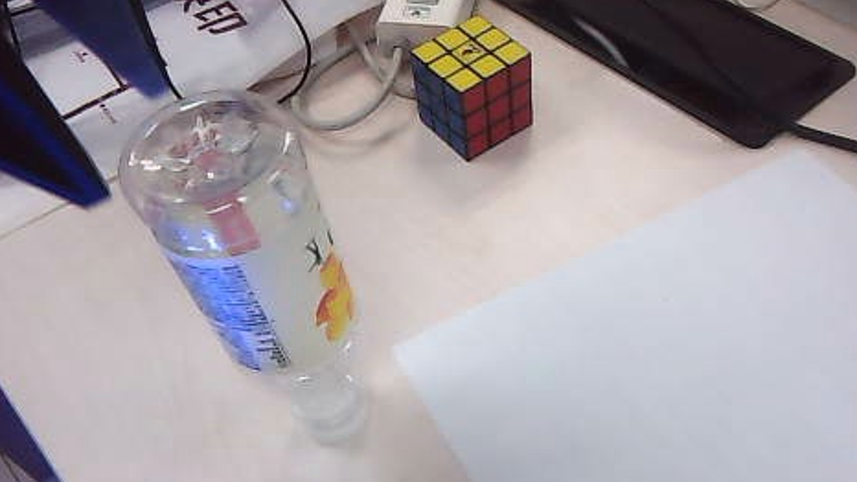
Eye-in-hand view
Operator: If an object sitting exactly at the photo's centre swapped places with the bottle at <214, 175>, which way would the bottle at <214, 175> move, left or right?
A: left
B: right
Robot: B
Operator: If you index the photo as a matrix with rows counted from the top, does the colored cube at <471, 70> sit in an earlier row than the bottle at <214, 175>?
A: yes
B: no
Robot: A
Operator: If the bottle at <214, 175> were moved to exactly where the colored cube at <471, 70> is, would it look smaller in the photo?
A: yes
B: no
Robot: A
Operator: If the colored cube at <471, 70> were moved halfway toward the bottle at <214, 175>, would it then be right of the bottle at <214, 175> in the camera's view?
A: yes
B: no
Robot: A
